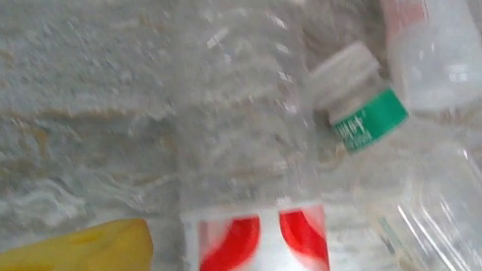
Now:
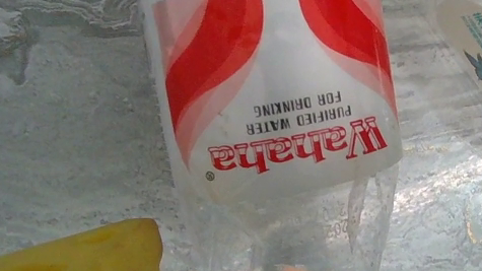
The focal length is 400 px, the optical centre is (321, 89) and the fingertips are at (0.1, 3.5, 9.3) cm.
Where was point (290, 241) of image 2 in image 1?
out of view
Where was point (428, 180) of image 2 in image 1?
out of view
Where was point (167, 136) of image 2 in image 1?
out of view
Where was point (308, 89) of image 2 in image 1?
out of view
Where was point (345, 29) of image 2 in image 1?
[303, 239]
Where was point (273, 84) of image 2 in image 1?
out of view
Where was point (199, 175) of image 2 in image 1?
out of view
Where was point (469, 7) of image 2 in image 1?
[379, 214]
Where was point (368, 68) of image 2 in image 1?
[315, 261]
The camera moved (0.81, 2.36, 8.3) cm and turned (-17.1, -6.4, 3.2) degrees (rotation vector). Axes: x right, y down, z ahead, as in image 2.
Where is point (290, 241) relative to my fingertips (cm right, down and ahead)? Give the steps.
In image 1: out of view, so can't triangulate
Depth ≈ 9.5 cm
Right of the camera = (x − centre x) × depth / focal length = (290 − 321) × 9.5 / 400 = -0.7 cm
Down from the camera = (y − centre y) × depth / focal length = (241 − 89) × 9.5 / 400 = 3.6 cm
From the fingertips = (right, down, depth) − fingertips = (-0.7, 3.6, 9.5) − (0.1, 3.5, 9.3) = (-0.8, 0.1, 0.2) cm
Would the fingertips close on that exact spot? yes
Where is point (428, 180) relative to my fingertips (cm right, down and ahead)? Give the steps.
In image 1: out of view, so can't triangulate
Depth ≈ 16.0 cm
Right of the camera = (x − centre x) × depth / focal length = (428 − 321) × 16.0 / 400 = 4.3 cm
Down from the camera = (y − centre y) × depth / focal length = (180 − 89) × 16.0 / 400 = 3.6 cm
From the fingertips = (right, down, depth) − fingertips = (4.3, 3.6, 16.0) − (0.1, 3.5, 9.3) = (4.2, 0.1, 6.7) cm
Would the fingertips close on that exact spot? no
